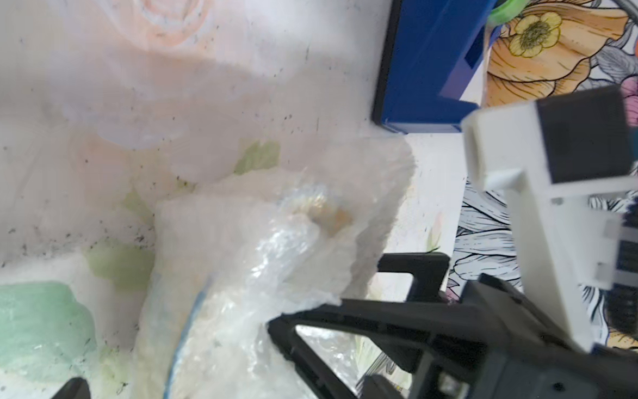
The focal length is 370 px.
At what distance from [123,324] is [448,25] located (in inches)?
10.42

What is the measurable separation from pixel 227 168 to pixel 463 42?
190 mm

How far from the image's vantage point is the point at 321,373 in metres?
0.148

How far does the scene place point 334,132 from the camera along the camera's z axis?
0.245 meters

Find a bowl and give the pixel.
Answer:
(186,322)

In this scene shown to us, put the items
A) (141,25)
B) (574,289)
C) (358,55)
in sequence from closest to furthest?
1. (141,25)
2. (574,289)
3. (358,55)

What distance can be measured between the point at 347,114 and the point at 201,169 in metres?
0.132

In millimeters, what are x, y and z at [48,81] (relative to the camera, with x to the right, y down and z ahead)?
(-78, -32, 90)

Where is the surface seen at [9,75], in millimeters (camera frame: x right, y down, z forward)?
(-83, -32, 82)

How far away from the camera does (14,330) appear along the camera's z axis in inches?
3.78

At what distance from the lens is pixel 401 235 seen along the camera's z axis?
407 millimetres

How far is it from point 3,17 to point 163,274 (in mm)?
89

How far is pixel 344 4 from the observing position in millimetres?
223

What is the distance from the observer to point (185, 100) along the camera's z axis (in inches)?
5.28

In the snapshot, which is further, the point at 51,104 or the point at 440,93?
the point at 440,93

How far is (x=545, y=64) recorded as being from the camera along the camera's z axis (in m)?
0.643

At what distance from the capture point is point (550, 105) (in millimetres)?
165

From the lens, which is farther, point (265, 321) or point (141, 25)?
point (265, 321)
